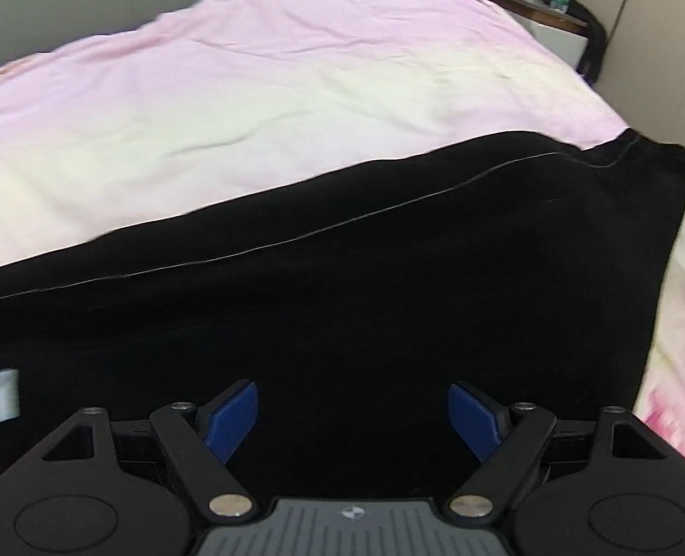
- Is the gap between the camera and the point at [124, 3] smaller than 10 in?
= nope
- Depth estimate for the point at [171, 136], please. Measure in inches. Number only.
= 15.5
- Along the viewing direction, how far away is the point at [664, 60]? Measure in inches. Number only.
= 40.2
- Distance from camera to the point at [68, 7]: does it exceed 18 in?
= yep
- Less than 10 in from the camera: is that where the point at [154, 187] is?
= nope
